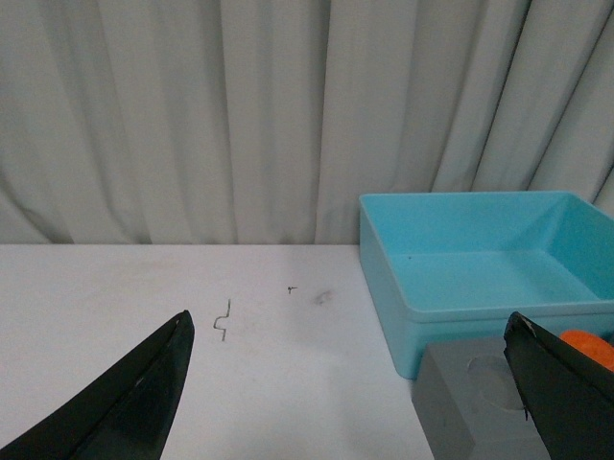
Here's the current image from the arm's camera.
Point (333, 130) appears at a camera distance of 0.483 m.
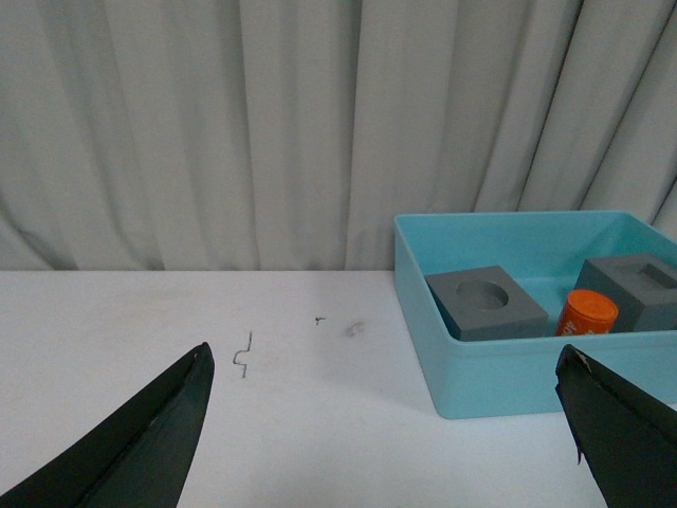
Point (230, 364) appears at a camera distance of 0.448 m.
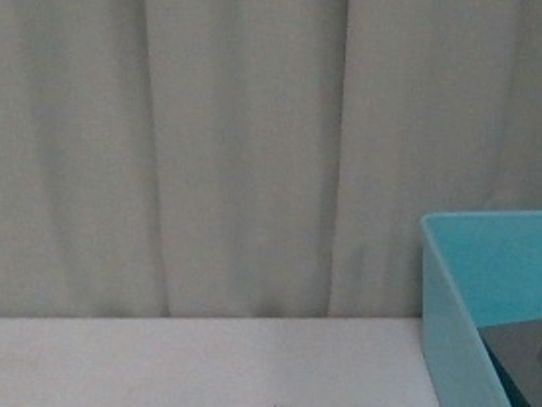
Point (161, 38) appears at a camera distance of 0.486 m.
